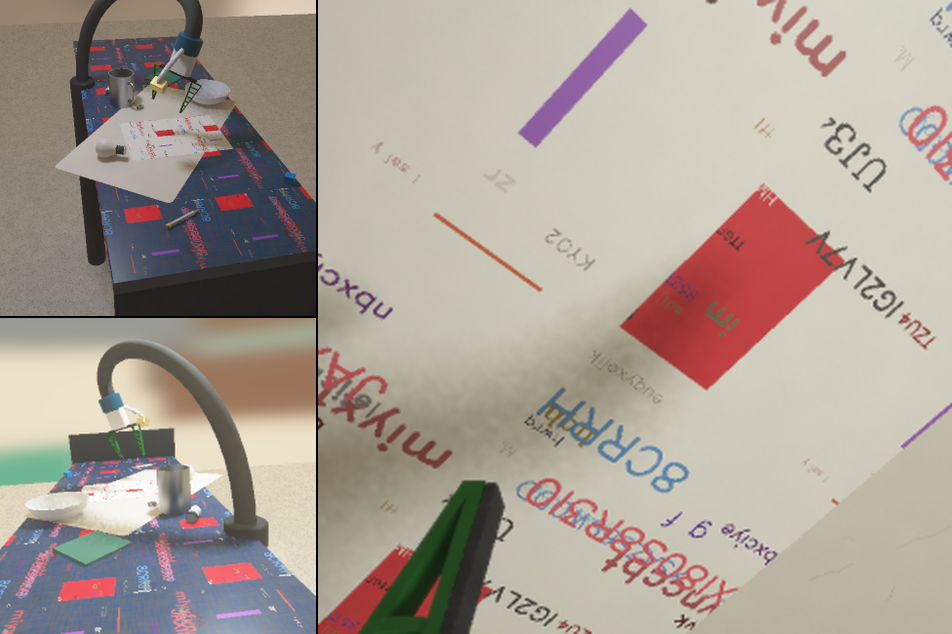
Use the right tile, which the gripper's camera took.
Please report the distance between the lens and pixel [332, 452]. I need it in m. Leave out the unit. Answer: 0.240
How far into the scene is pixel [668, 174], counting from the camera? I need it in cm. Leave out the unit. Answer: 20.7
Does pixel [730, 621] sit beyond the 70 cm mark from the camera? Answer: no
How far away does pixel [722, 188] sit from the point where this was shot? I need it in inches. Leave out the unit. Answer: 8.2
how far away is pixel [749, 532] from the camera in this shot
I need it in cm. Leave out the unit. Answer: 27.0
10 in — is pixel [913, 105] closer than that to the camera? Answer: yes
